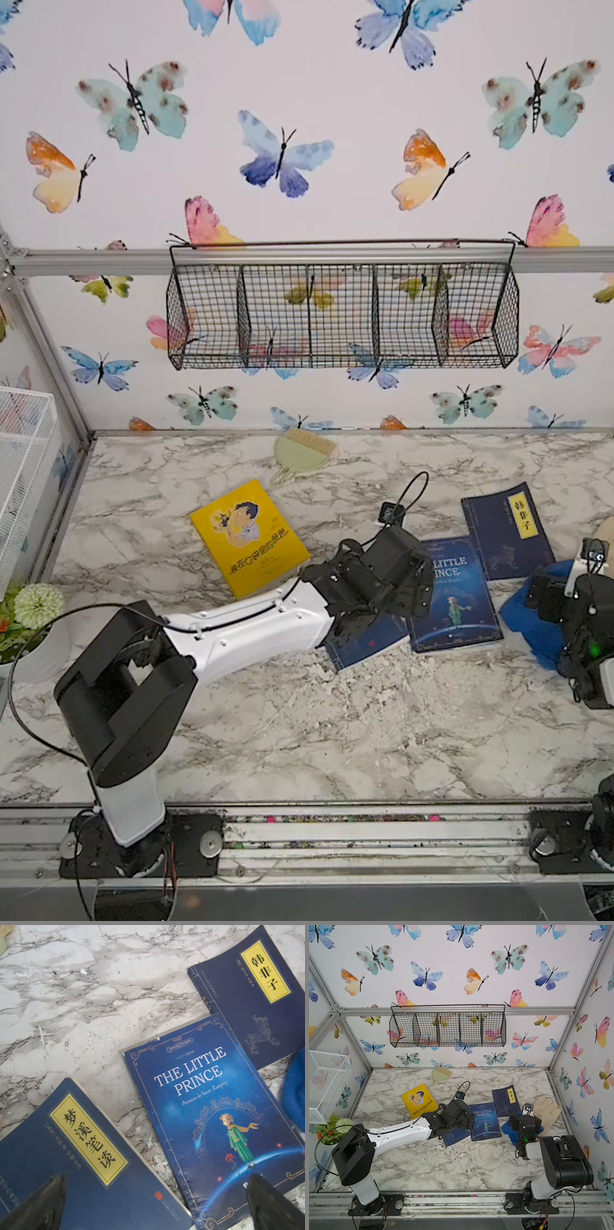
The separation between the fingertips and the yellow label @ (90, 1140) measures 10.5 cm.
